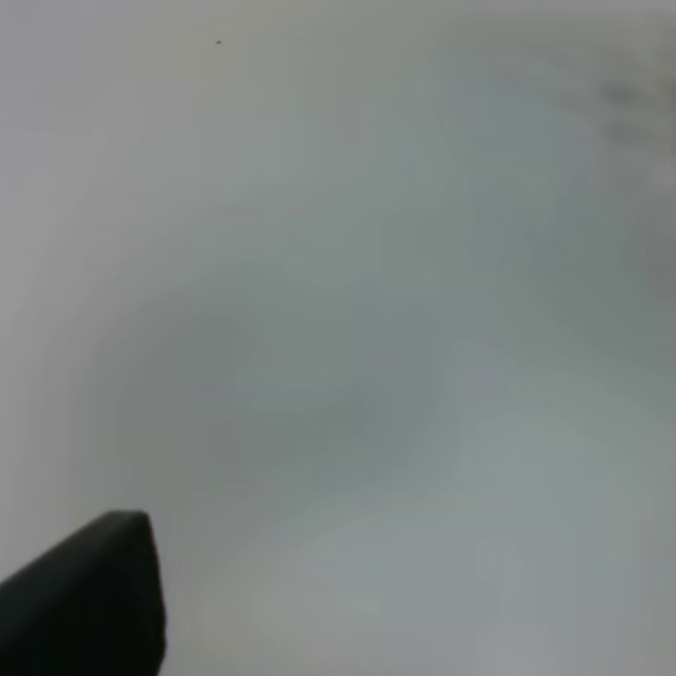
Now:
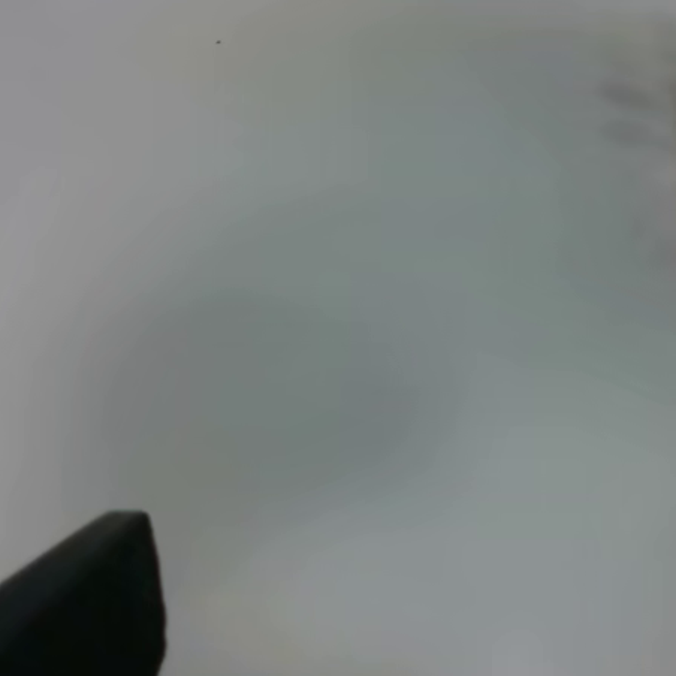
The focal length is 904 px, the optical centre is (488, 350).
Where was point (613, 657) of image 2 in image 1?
[612, 657]
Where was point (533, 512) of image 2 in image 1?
[532, 512]
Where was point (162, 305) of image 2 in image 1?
[162, 306]
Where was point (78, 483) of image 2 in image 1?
[77, 484]
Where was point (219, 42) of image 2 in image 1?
[219, 44]
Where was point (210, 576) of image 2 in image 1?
[209, 576]
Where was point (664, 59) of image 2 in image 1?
[664, 60]
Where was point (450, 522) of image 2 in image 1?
[450, 523]
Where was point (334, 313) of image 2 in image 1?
[333, 314]
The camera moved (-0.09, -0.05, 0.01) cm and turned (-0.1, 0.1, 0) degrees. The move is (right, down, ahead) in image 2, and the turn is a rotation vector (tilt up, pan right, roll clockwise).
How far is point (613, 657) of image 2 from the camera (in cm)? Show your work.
In image 1: (612, 657)
Lens distortion: small
With the camera's turn undone = (612, 657) rotated by (0.1, -0.1, 0) degrees = (610, 655)
Shift in x = 610 - 613 = -3 px, too small to triangulate
Depth by eye ≈ 30.9 cm
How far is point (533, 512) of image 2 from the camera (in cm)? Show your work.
In image 1: (532, 512)
Lens distortion: small
With the camera's turn undone = (532, 512) rotated by (0.1, -0.1, 0) degrees = (530, 510)
Shift in x = 530 - 533 = -3 px, too small to triangulate
Depth by eye ≈ 34.2 cm
